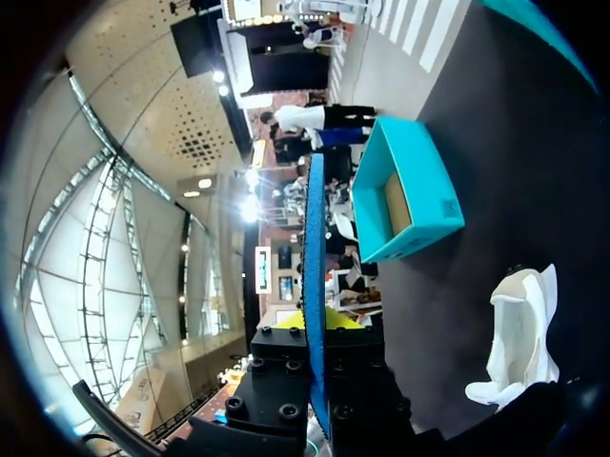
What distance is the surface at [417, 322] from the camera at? 53.3 cm
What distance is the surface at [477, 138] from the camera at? 26.1 cm
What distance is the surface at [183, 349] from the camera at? 416.0 cm
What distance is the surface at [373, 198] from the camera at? 75.0 cm
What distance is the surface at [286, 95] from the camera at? 561.5 cm
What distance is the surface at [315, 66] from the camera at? 453.7 cm
